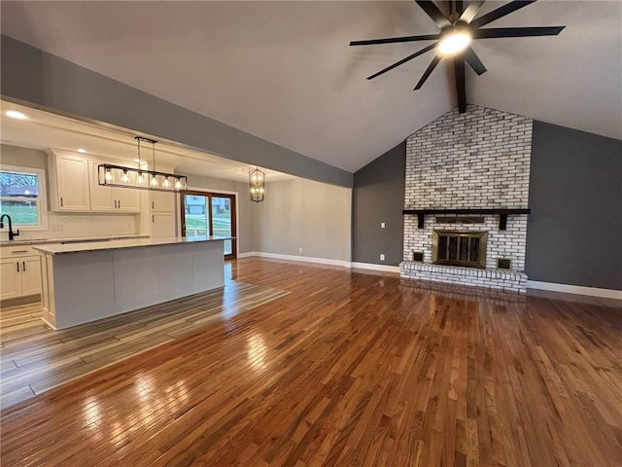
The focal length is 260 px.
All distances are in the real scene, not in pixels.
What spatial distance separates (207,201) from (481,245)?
7026mm

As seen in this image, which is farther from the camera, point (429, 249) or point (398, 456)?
point (429, 249)

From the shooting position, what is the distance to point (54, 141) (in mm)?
4047

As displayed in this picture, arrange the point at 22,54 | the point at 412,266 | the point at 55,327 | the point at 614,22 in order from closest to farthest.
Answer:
the point at 22,54 → the point at 614,22 → the point at 55,327 → the point at 412,266

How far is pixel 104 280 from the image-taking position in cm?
338

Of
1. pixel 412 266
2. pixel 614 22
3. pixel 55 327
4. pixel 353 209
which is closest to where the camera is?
pixel 614 22

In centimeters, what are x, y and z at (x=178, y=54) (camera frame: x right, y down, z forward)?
(-114, -153, 226)

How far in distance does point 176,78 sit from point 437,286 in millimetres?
5268

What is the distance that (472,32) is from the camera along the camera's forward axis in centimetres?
227

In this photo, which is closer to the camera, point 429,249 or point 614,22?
point 614,22

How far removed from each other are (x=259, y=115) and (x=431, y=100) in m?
3.28

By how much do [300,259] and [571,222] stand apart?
20.0 feet

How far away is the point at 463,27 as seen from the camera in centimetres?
224

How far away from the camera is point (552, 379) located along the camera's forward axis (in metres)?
2.21

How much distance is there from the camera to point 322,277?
19.2 ft

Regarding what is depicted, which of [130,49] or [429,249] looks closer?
[130,49]

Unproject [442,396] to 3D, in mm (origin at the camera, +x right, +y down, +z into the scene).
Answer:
(1005, 1242, 2006)

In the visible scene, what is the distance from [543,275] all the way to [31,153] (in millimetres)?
9320

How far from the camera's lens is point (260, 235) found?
29.2 feet

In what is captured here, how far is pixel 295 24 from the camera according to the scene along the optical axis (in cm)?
238

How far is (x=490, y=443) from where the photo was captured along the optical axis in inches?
62.6

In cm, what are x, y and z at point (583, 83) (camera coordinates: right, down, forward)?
(344, -190, 332)

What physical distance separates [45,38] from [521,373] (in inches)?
179
